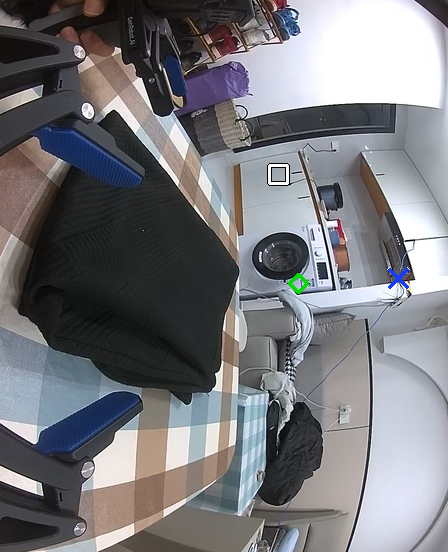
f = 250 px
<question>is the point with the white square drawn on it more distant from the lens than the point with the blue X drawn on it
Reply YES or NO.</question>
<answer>YES.</answer>
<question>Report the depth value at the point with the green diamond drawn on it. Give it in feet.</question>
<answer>It's about 6.9 feet away.</answer>
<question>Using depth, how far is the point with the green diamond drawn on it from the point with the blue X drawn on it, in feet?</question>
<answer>Looks like 3.9 feet.</answer>
